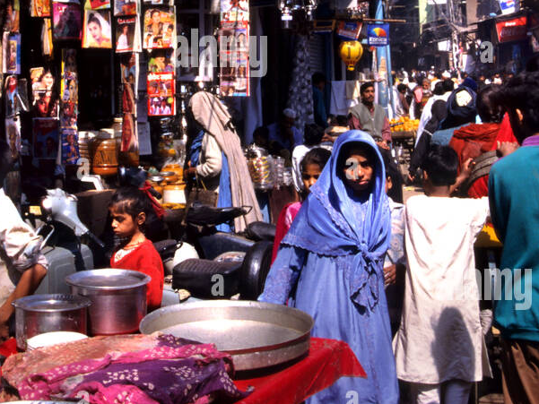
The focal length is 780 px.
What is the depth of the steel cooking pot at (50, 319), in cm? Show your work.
Edge pixels: (13, 325), (89, 306)
Actual span ≈ 32.2 cm
Span in the image = √((89 − 13)² + (325 − 306)²) = 78 px
Depth = focal length × actual span / span in the image = 780 × 32.2 / 78 = 322.0 cm
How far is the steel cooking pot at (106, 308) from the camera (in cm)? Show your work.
Edge pixels: (67, 280), (149, 280)
Actual span ≈ 35.7 cm
Span in the image = 149 − 67 = 82 px
Depth = focal length × actual span / span in the image = 780 × 35.7 / 82 = 339.6 cm
